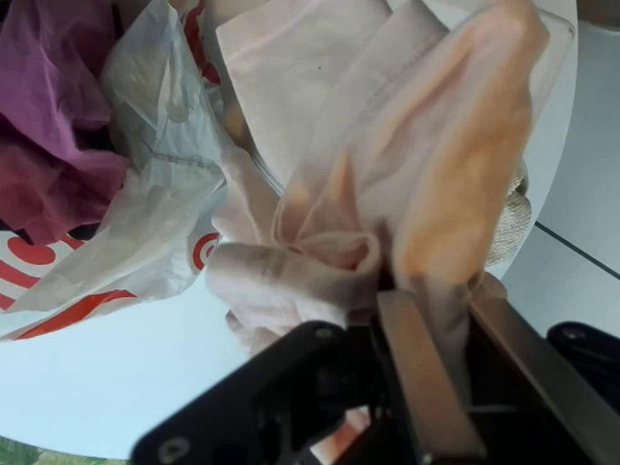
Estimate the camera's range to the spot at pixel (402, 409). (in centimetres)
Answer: Maybe 8.5 cm.
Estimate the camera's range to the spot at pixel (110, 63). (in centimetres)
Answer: Maybe 45.0 cm.
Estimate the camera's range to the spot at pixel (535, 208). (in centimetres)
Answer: Maybe 84.0 cm.
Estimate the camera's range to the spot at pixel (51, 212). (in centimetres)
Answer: Maybe 45.1 cm.
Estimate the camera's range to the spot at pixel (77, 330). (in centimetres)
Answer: Maybe 64.5 cm.
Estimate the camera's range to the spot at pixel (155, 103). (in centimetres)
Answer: Maybe 45.0 cm.
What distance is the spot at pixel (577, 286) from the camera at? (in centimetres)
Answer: Depth: 110.8 cm.
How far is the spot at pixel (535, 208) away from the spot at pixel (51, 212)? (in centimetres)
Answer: Straight line: 75.5 cm.
